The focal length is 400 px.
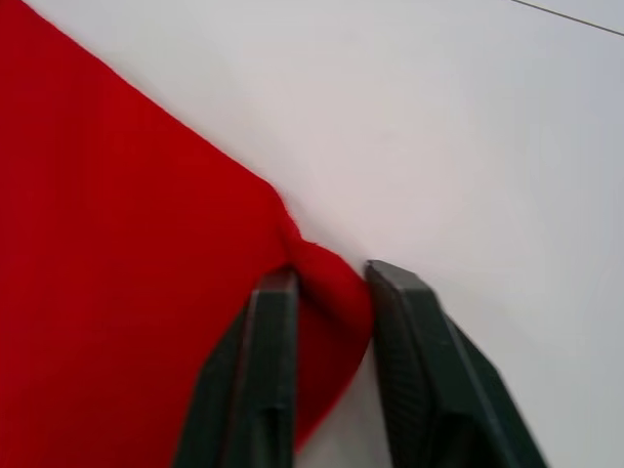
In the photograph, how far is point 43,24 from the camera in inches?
5.83

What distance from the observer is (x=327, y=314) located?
9.1 centimetres

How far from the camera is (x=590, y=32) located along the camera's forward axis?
0.439 feet

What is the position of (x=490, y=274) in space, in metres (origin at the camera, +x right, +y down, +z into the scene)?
(0.043, 0.010, 0.098)

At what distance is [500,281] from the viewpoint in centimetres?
9.7

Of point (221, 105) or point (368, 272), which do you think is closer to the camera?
point (368, 272)

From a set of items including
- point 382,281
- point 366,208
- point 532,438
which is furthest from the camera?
point 366,208

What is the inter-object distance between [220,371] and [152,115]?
0.09 meters

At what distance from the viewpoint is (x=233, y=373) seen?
0.210 feet

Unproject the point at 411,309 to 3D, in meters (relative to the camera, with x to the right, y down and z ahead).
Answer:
(0.017, 0.013, 0.070)

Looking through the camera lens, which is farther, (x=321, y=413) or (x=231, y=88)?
(x=231, y=88)

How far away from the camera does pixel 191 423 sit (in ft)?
0.19

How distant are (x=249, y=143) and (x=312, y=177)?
2.3cm

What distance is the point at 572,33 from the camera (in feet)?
0.44

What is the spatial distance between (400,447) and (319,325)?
0.098ft

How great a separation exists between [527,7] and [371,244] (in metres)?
0.11

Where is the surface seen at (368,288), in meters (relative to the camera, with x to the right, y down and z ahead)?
(0.013, 0.012, 0.090)

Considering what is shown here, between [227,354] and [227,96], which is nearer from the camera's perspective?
[227,354]

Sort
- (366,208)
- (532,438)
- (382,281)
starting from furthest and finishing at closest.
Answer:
(366,208) → (382,281) → (532,438)

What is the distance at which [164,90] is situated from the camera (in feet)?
0.44

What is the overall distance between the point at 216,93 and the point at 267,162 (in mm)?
34

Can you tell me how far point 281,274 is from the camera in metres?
0.09
